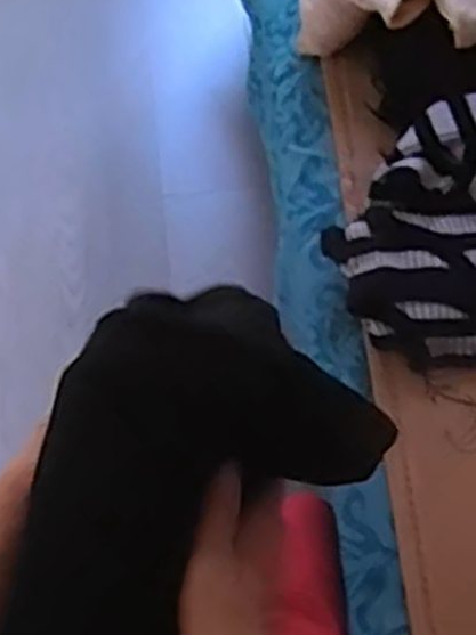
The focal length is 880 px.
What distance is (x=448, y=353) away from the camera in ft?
2.169

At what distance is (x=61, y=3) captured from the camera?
61.62 inches

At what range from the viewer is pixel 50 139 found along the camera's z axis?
1536mm

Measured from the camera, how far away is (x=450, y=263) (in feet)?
2.228

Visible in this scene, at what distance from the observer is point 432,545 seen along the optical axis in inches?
24.20

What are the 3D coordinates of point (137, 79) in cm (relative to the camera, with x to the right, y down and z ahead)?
(-16.3, -37.9, 151.7)

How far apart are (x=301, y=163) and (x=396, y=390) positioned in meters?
0.231

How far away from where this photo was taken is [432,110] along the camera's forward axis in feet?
2.323

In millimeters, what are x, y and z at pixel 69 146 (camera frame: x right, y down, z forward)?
(-280, -276, 1528)

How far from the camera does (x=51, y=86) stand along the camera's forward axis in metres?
1.545

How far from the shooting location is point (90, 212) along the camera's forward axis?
1499 mm

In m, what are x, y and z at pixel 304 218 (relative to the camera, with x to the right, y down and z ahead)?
(0.056, -0.080, 0.768)

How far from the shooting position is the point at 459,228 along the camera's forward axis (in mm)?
688
